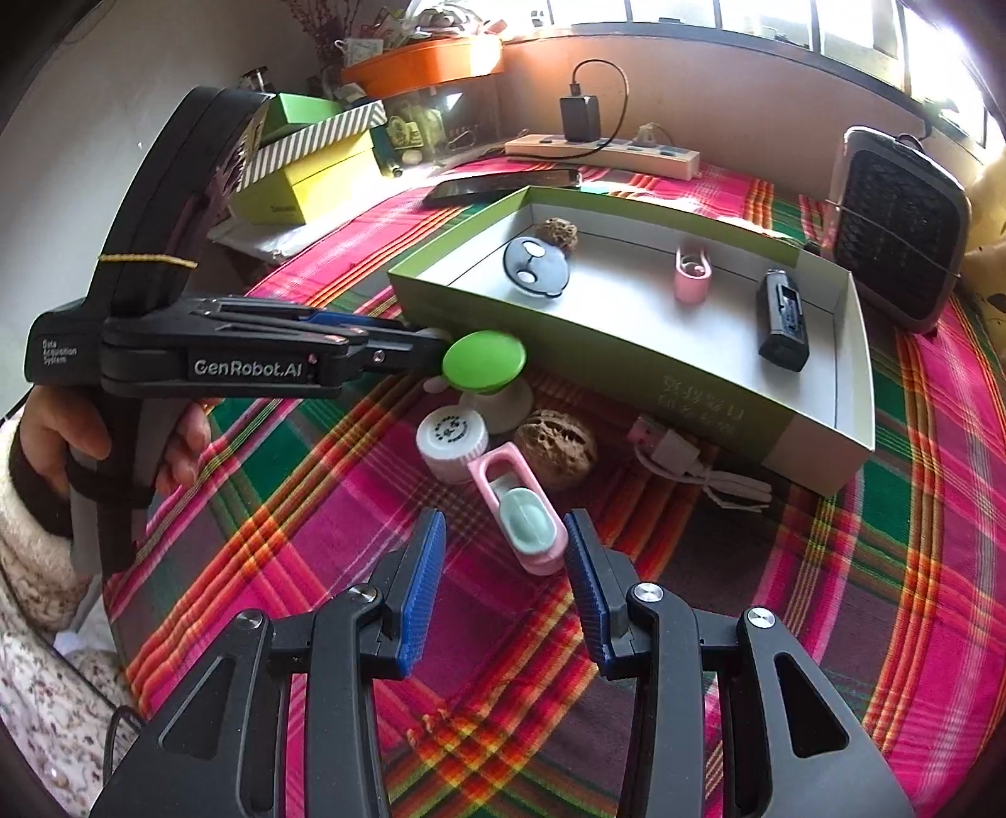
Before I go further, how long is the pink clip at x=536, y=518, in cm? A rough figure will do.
4 cm
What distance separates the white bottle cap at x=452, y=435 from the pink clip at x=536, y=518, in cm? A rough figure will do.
5 cm
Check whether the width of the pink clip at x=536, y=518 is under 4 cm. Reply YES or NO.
YES
